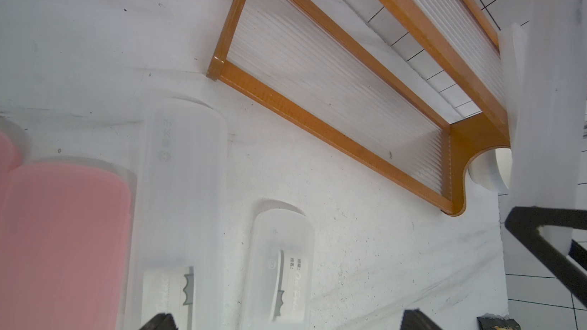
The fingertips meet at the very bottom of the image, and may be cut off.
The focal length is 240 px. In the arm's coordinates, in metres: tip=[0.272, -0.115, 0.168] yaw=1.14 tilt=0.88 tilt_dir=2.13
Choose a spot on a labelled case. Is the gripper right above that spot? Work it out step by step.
Labelled case: at (183, 230)
Going straight down, the gripper lands at: (187, 279)
Gap right in the picture: about -0.007 m
Gap up in the picture: about 0.041 m
Picture right, in the arm's axes = (cos(yaw), sin(yaw)) = (cos(1.14), sin(1.14)) = (0.418, 0.909)
Picture up, in the arm's axes = (-sin(yaw), cos(yaw)) = (-0.909, 0.418)
Move = gap right * picture right + gap up * picture up = -0.007 * (0.418, 0.909) + 0.041 * (-0.909, 0.418) = (-0.040, 0.011) m
Goal = tip + move = (0.272, -0.115) + (-0.040, 0.011) = (0.232, -0.104) m
Length of the move = sqrt((-0.040)^2 + 0.011^2) = 0.041 m
Lined up (within 0.02 m)? 0.041 >= 0.02, so no
